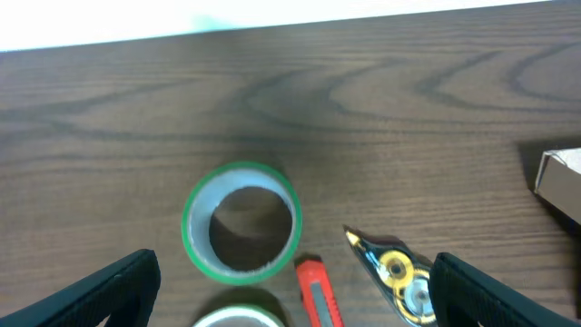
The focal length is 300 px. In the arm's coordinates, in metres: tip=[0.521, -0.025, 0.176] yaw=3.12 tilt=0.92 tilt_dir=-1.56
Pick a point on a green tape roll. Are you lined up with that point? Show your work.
Green tape roll: pixel (241, 222)
Where the gripper would land, going straight down: (297, 290)
Gap right in the image ~ -0.044 m
Gap up in the image ~ 0.049 m
Image right, in the arm's axes = (cos(yaw), sin(yaw)) = (cos(3.12), sin(3.12)) = (-1.000, 0.022)
Image up, in the arm's axes = (-sin(yaw), cos(yaw)) = (-0.022, -1.000)
Move = gap right * image right + gap up * image up = -0.044 * (-1.000, 0.022) + 0.049 * (-0.022, -1.000) = (0.043, -0.050) m
New position = tip + move = (0.521, -0.025) + (0.043, -0.050) = (0.564, -0.075) m
Length of the move = sqrt(0.043**2 + (-0.050)**2) = 0.066 m
Lined up (within 0.02 m)? 0.066 >= 0.02, so no
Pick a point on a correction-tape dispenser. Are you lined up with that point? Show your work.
Correction-tape dispenser: pixel (398, 278)
Where the gripper would land, going straight down: (297, 290)
Gap right in the image ~ 0.075 m
Gap up in the image ~ 0.009 m
Image right, in the arm's axes = (cos(yaw), sin(yaw)) = (cos(3.12), sin(3.12)) = (-1.000, 0.022)
Image up, in the arm's axes = (-sin(yaw), cos(yaw)) = (-0.022, -1.000)
Move = gap right * image right + gap up * image up = 0.075 * (-1.000, 0.022) + 0.009 * (-0.022, -1.000) = (-0.075, -0.007) m
New position = tip + move = (0.521, -0.025) + (-0.075, -0.007) = (0.446, -0.032) m
Length of the move = sqrt((-0.075)**2 + (-0.007)**2) = 0.075 m
Lined up (within 0.02 m)? 0.075 >= 0.02, so no
